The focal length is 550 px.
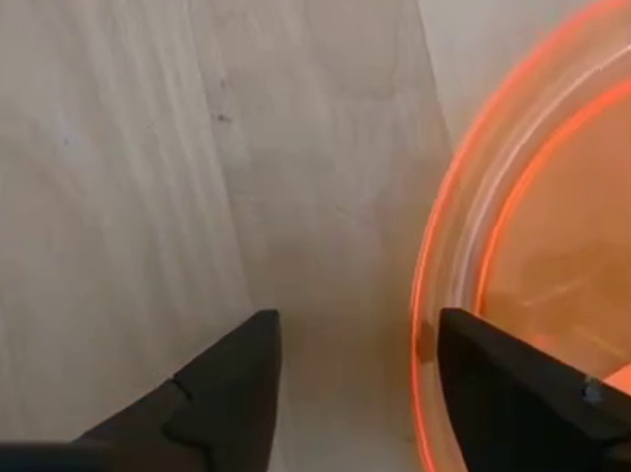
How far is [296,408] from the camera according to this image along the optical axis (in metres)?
0.10

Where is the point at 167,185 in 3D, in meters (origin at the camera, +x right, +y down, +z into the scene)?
(-0.027, -0.009, 0.100)

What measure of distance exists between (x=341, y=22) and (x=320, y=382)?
0.07m

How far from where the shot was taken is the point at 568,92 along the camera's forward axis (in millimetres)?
115

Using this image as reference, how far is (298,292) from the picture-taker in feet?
0.34

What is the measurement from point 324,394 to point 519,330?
43mm

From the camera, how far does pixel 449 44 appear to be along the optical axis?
0.365 ft

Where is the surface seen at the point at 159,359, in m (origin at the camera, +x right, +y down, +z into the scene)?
(-0.029, 0.023, 0.100)

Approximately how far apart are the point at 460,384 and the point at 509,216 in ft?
0.13

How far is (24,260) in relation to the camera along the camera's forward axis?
0.10m

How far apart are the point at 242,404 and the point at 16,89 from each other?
69 millimetres

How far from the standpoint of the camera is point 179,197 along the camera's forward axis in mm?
101

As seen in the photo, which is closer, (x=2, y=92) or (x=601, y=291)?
(x=2, y=92)

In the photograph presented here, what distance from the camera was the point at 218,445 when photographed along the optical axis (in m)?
0.06

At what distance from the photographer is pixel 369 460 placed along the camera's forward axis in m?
0.11

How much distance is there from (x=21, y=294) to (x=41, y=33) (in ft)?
0.15

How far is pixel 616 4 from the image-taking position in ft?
0.38

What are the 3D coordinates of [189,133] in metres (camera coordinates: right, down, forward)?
(-0.023, -0.019, 0.101)
